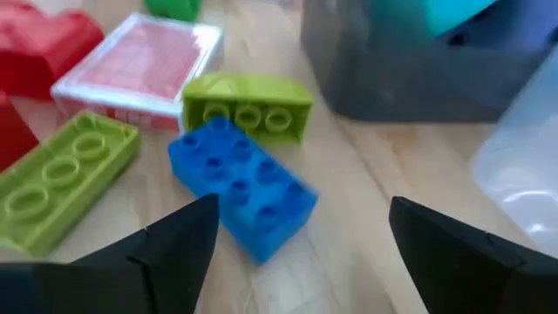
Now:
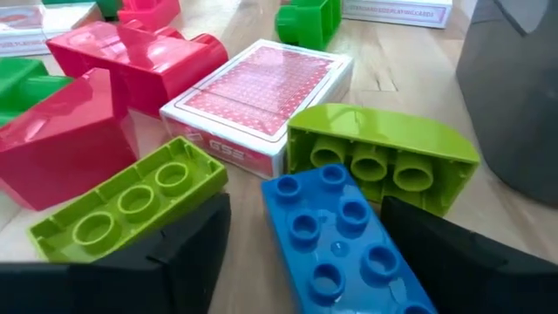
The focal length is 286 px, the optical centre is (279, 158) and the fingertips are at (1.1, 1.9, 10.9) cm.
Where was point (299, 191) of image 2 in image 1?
[200, 143]
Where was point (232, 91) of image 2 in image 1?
[122, 64]
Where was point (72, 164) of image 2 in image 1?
out of view
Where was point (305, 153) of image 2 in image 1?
[198, 116]
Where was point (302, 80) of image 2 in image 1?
[183, 52]
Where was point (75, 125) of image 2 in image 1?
out of view
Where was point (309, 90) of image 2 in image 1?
[192, 60]
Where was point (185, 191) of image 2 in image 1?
[106, 157]
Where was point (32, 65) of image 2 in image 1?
out of view
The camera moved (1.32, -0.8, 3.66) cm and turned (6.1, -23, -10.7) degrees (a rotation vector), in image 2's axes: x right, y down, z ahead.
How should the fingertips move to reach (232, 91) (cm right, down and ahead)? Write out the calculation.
Same point in image 1: (122, 64)
Lens distortion: small
Corrected for the turn = (122, 64) rotated by (-6.1, 23, 10.7) degrees = (266, 91)
Parallax in x = 266 - 232 = 34 px
Pixels from centre = 266 - 279 = -13 px
Depth = (focal length * move right - pixels from centre * move ahead) / parallax = (286 * 1.32 - (-13) * 3.66) / 34 = (377.52 - (-47.58)) / 34 = 425.1 / 34 = 12.5 cm
Right of the camera = (x - centre x) * depth / focal length = (232 - 279) * 12.5 / 286 = -2.1 cm
Down from the camera = (y - centre y) * depth / focal length = (91 - 158) * 12.5 / 286 = -2.9 cm
From the fingertips = (right, down, depth) - fingertips = (-2.1, -2.9, 12.5) - (1.1, 1.9, 10.9) = (-3.2, -4.8, 1.6) cm
Would the fingertips close on that exact spot? no
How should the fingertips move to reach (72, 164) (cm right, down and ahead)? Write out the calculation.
Same point in image 1: out of view, so can't triangulate
Estimated depth ~ 10.8 cm
Right of the camera = (x - centre x) * depth / focal length = (72 - 279) * 10.8 / 286 = -7.8 cm
Down from the camera = (y - centre y) * depth / focal length = (164 - 158) * 10.8 / 286 = 0.2 cm
From the fingertips = (right, down, depth) - fingertips = (-7.8, 0.2, 10.8) - (1.1, 1.9, 10.9) = (-8.9, -1.7, -0.1) cm
Would the fingertips close on that exact spot? no
